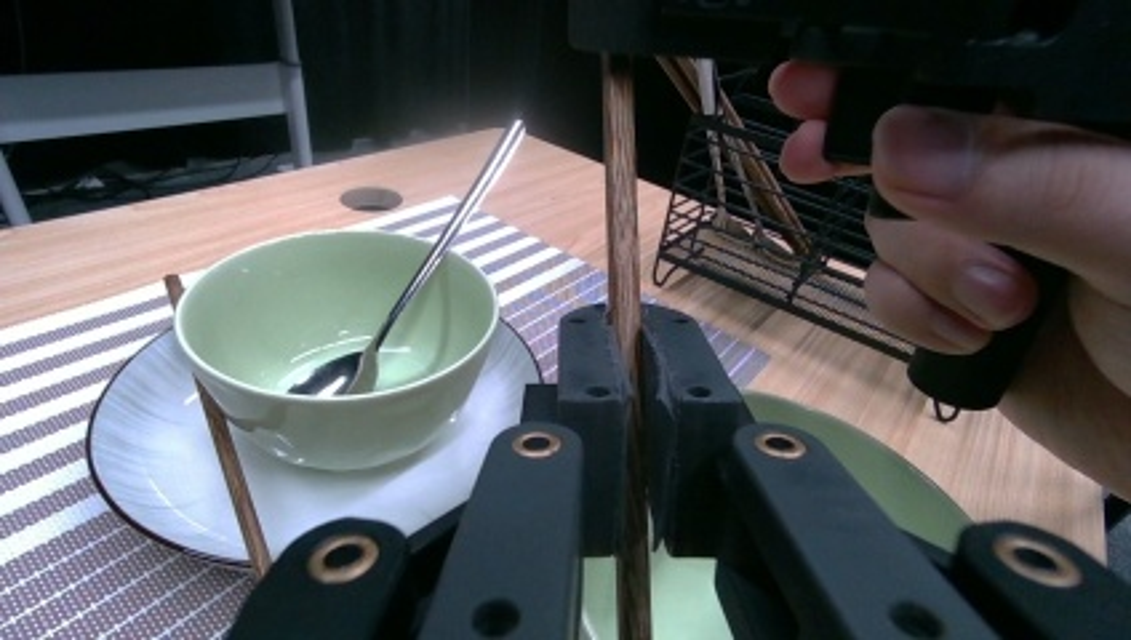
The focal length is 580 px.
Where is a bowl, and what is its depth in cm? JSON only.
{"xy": [289, 305], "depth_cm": 26.8}
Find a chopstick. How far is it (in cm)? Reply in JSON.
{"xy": [214, 414], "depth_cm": 22.0}
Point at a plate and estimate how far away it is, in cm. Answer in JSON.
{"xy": [150, 454], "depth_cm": 22.9}
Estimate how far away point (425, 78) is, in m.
2.337
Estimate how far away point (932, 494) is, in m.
0.179
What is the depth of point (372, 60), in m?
2.141
